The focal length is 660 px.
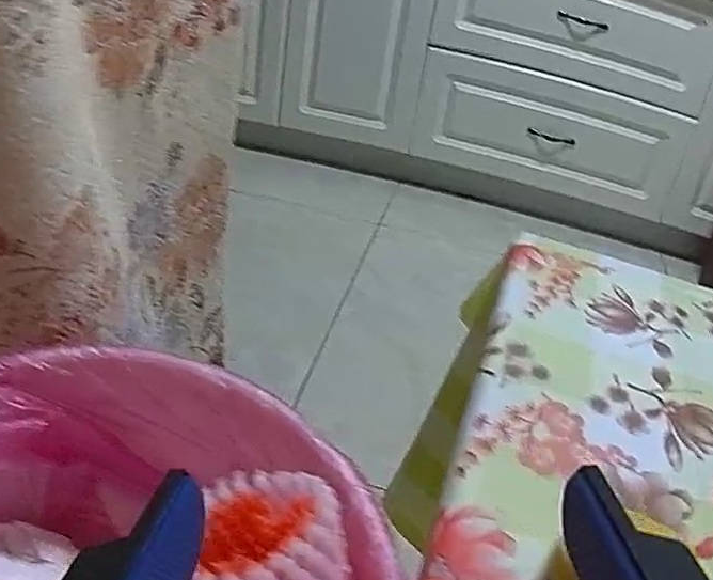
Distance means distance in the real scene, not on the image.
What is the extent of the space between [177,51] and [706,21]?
143.0cm

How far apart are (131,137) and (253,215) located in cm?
125.2

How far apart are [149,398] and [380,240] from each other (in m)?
1.36

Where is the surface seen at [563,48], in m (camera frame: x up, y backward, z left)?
(0.606, -1.510, -0.509)

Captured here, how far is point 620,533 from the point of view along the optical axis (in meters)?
0.09

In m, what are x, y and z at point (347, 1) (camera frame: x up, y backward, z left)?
(0.744, -1.586, 0.028)

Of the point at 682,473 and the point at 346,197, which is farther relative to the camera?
the point at 346,197

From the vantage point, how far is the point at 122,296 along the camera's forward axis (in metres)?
0.39

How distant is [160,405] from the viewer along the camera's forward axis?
0.29 meters

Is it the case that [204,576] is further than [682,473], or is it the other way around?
[682,473]

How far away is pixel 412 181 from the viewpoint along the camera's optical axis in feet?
6.08

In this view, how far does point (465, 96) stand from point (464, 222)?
13.25 inches

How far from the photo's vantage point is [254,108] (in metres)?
1.84

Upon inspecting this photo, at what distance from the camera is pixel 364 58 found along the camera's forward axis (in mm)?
1667

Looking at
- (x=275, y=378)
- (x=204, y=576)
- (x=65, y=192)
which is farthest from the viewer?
(x=275, y=378)

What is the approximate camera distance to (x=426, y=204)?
179.5 cm

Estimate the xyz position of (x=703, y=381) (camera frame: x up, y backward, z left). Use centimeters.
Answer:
(-6.4, -42.1, -24.8)

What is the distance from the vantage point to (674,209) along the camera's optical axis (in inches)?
64.96

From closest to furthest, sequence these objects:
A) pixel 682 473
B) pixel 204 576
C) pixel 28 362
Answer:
pixel 204 576, pixel 28 362, pixel 682 473

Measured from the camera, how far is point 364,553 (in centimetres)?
22.1

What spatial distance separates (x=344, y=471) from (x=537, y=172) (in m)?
1.60

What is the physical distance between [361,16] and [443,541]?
1539 mm

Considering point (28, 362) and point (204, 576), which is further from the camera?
point (28, 362)
